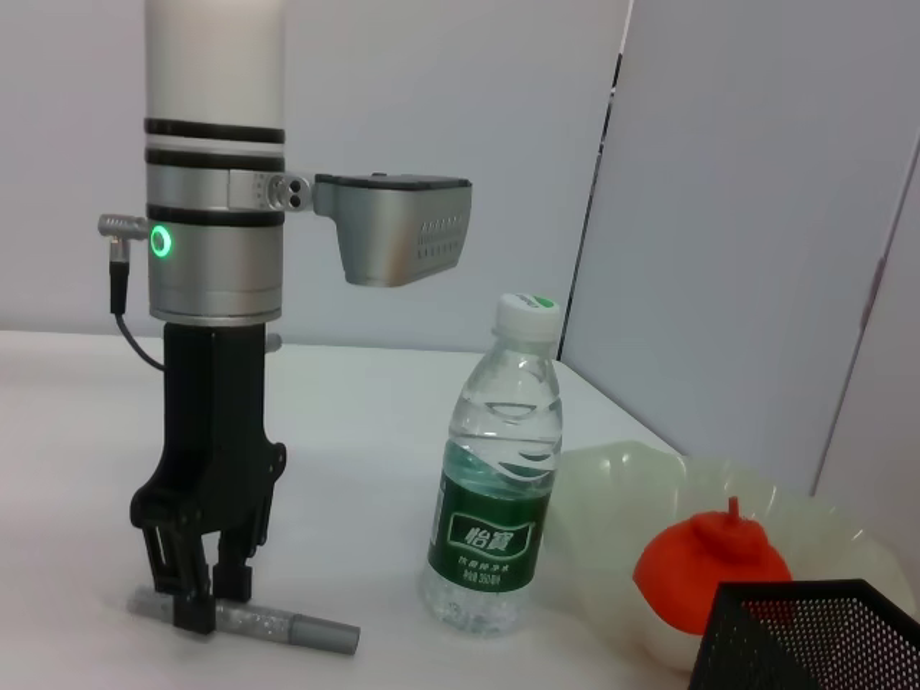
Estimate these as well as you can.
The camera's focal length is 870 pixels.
### longest dimension the bottle
about 18.0 centimeters

